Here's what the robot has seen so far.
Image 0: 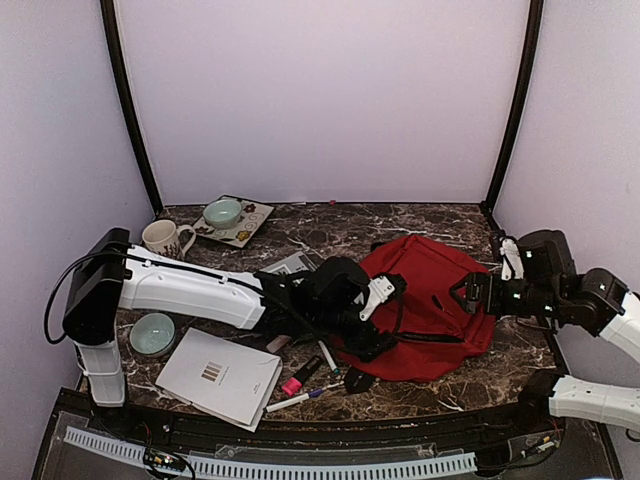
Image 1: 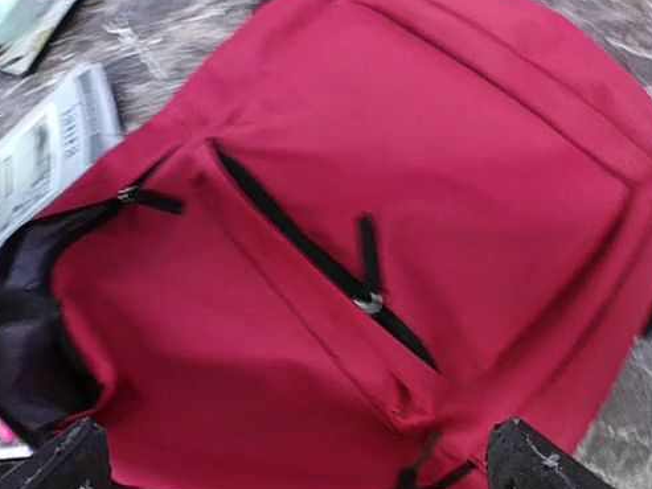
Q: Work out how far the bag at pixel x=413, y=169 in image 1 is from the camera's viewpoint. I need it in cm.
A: 25.1 cm
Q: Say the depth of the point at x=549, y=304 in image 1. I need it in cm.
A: 21.4 cm
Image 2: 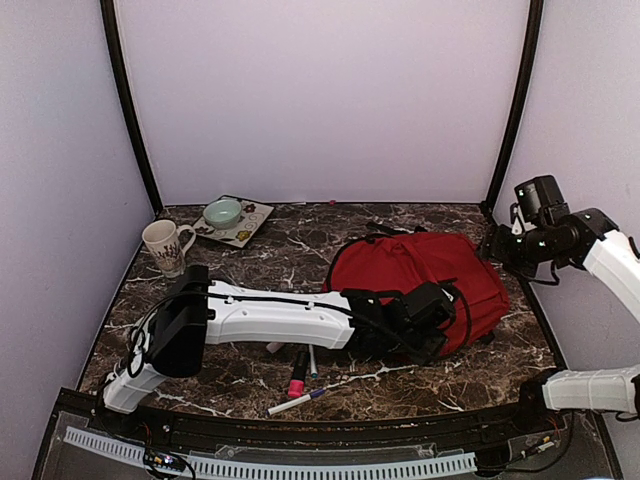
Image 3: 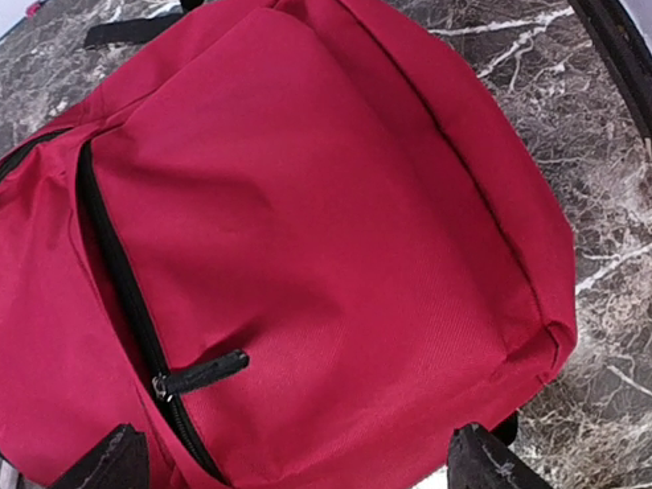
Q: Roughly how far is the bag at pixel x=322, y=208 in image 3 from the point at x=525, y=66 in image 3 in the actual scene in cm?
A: 18.9 cm
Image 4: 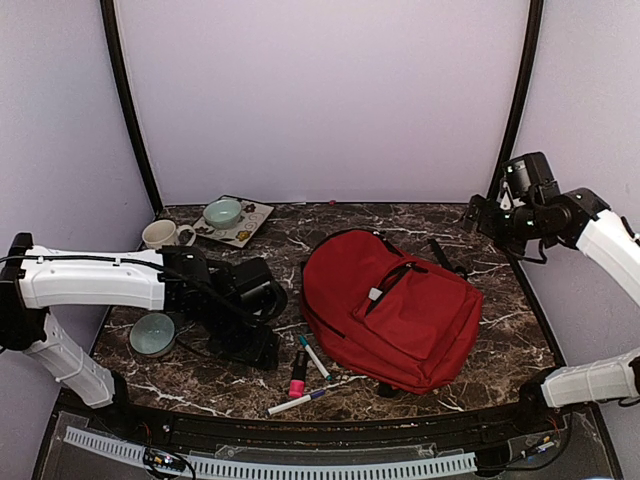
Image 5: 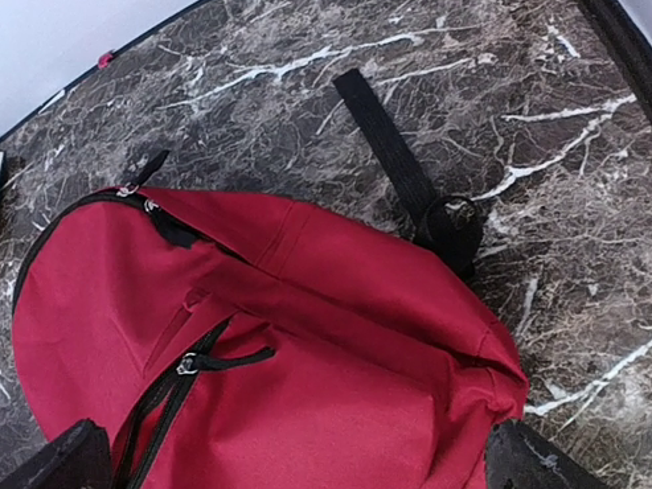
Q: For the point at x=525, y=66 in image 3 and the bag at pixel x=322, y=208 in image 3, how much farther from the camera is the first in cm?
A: 7.1 cm
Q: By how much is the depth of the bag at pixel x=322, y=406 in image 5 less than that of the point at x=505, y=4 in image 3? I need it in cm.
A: 4.5 cm
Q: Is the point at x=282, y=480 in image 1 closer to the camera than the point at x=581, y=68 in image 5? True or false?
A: true
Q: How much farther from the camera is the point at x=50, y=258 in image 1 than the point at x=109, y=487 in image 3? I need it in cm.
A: 20.8 cm
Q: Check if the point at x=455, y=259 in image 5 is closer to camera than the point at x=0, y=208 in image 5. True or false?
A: true
